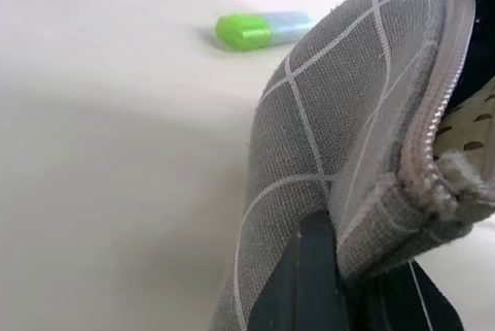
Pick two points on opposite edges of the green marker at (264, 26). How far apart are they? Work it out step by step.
True span ≈ 2.8 cm
Opposite edges: (264, 12), (266, 47)
Apparent span = √((266 - 264)² + (47 - 12)²) = 35 px
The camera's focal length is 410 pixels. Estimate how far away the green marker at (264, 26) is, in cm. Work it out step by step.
Distance from the camera = focal length × true span / apparent span = 410 × 2.8 / 35 = 32.8 cm
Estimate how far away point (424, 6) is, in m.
0.099
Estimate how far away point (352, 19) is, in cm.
11.8
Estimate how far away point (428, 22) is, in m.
0.092
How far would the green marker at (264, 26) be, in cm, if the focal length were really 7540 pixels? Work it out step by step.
Distance from the camera = focal length × true span / apparent span = 7540 × 2.8 / 35 = 603.2 cm
